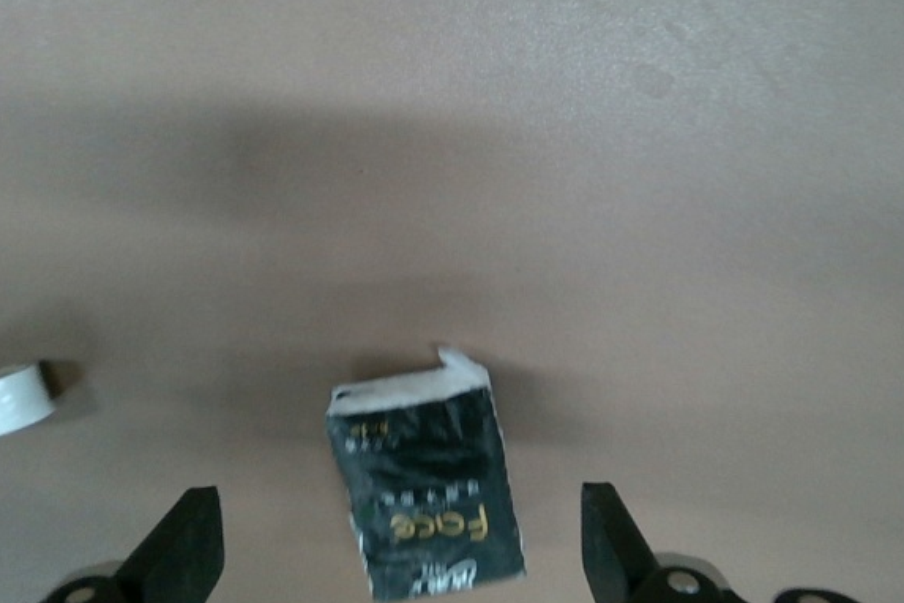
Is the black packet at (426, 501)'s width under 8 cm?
Yes.
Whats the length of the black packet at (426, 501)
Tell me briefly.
7 cm end to end.
